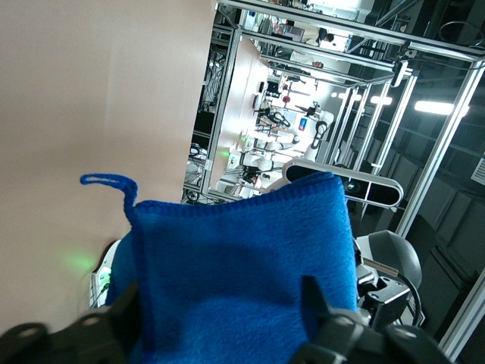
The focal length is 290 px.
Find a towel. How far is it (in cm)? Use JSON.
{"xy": [217, 269], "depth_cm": 15.2}
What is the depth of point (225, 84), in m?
1.818
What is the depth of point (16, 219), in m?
0.555
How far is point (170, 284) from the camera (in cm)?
14.4
